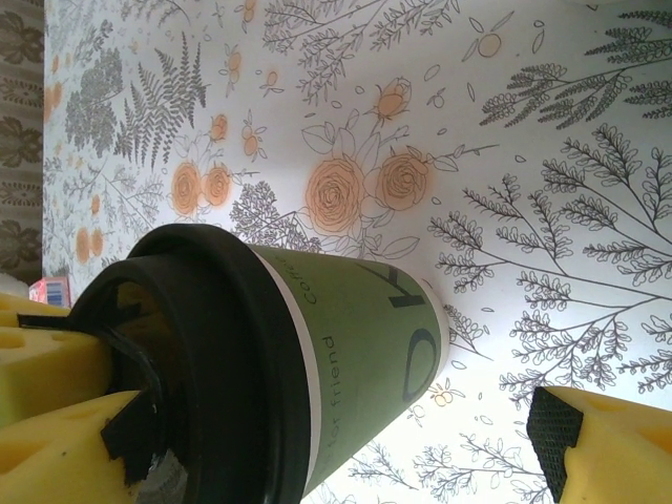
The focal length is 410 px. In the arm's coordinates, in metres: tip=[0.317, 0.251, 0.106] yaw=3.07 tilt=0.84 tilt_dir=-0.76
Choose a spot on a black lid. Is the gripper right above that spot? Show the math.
Black lid: at (194, 298)
Where the gripper would land: (344, 407)
Error right in the picture ≈ -0.022 m
Error up in the picture ≈ 0.026 m
Picture right, in the arm's axes = (cos(yaw), sin(yaw)) = (cos(3.07), sin(3.07)) = (-0.997, 0.072)
Picture up, in the arm's axes = (-sin(yaw), cos(yaw)) = (-0.072, -0.997)
Move = error right × picture right + error up × picture up = -0.022 × (-0.997, 0.072) + 0.026 × (-0.072, -0.997) = (0.020, -0.028) m
New position = tip + move = (0.317, 0.251) + (0.020, -0.028) = (0.337, 0.223) m
Length of the move = √(0.020² + (-0.028)²) = 0.034 m
Lined up (within 0.02 m)? 0.034 ≥ 0.02, so no
